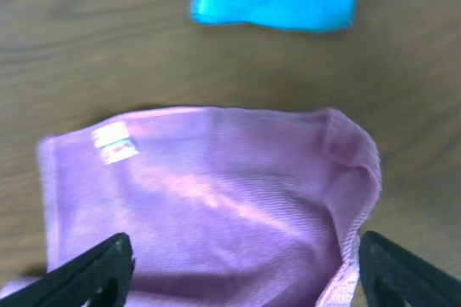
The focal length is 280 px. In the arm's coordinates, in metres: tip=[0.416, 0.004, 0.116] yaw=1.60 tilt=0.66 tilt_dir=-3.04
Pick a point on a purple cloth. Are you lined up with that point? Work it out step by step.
Purple cloth: pixel (239, 199)
Spot straight below the gripper: (251, 234)
Error right in the picture ≈ -0.009 m
Error up in the picture ≈ 0.025 m
Picture right, in the arm's axes = (cos(yaw), sin(yaw)) = (cos(1.60), sin(1.60)) = (-0.029, 1.000)
Picture up, in the arm's axes = (-sin(yaw), cos(yaw)) = (-1.000, -0.029)
Move = error right × picture right + error up × picture up = -0.009 × (-0.029, 1.000) + 0.025 × (-1.000, -0.029) = (-0.025, -0.010) m
Goal = tip + move = (0.416, 0.004) + (-0.025, -0.010) = (0.391, -0.006) m
Distance to move = √((-0.025)² + (-0.010)²) = 0.027 m
Lined up (within 0.02 m)? 0.027 ≥ 0.02, so no
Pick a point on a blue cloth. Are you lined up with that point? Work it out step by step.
Blue cloth: pixel (292, 15)
Spot straight below the gripper: (251, 234)
Error right in the picture ≈ 0.036 m
Error up in the picture ≈ 0.185 m
Picture right, in the arm's axes = (cos(yaw), sin(yaw)) = (cos(1.60), sin(1.60)) = (-0.029, 1.000)
Picture up, in the arm's axes = (-sin(yaw), cos(yaw)) = (-1.000, -0.029)
Move = error right × picture right + error up × picture up = 0.036 × (-0.029, 1.000) + 0.185 × (-1.000, -0.029) = (-0.186, 0.031) m
Goal = tip + move = (0.416, 0.004) + (-0.186, 0.031) = (0.230, 0.035) m
Distance to move = √((-0.186)² + 0.031²) = 0.189 m
Lined up (within 0.02 m)? 0.189 ≥ 0.02, so no
